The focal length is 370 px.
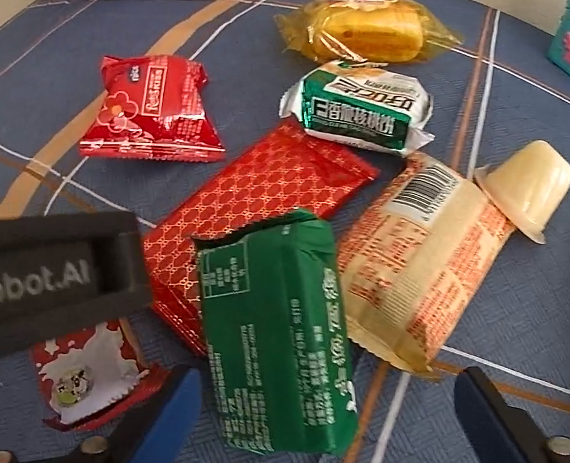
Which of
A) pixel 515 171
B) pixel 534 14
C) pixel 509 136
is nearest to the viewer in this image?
pixel 515 171

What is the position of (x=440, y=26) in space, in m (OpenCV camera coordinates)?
(0.098, -0.139, 0.203)

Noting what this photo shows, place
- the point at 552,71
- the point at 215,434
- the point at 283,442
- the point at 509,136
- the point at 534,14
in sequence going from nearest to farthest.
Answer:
the point at 283,442
the point at 215,434
the point at 509,136
the point at 552,71
the point at 534,14

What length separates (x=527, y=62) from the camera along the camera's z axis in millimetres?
245

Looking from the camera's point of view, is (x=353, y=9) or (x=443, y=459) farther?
(x=353, y=9)

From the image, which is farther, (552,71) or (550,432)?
(552,71)

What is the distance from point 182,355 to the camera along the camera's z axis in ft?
0.452

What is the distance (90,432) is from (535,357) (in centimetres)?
19.3

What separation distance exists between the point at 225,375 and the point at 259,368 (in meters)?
0.013

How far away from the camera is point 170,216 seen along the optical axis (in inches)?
6.44

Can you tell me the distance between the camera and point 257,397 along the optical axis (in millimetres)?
104

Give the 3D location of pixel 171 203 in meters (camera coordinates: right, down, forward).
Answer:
(-0.056, -0.014, 0.176)

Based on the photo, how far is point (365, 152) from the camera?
0.611 feet

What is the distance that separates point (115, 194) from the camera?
7.11 inches

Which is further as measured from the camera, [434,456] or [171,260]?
[171,260]

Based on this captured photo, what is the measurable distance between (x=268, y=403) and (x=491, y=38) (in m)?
0.335

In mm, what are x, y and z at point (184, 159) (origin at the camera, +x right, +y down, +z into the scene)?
(-52, -37, 183)

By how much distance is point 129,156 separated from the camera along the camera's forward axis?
169mm

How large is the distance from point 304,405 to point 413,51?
22.2cm

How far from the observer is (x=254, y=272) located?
112mm

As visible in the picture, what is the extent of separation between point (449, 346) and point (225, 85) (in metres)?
0.195

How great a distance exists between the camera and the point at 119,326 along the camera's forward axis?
12.9 centimetres

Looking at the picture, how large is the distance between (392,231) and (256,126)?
0.107 meters
